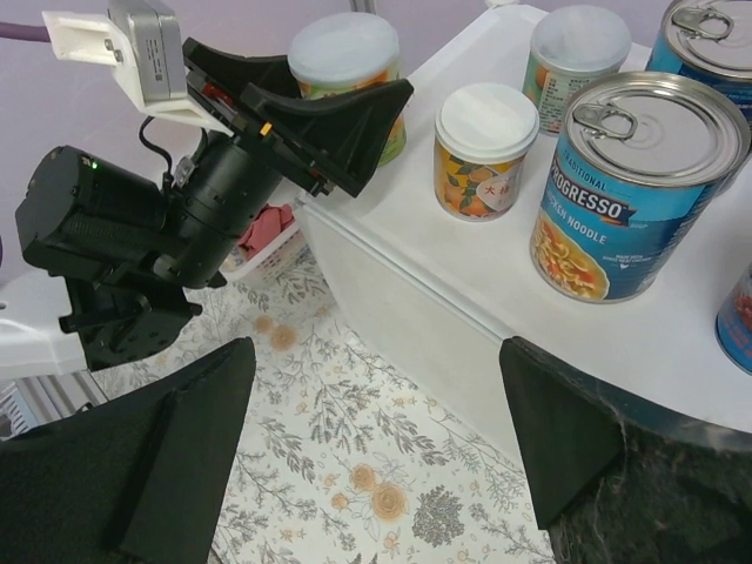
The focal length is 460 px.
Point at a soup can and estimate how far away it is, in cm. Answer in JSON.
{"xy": [651, 141], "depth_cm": 22.3}
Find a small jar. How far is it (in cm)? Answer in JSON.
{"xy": [487, 122], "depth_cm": 29.3}
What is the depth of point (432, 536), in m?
0.51
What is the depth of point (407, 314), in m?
0.39
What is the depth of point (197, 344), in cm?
67.4
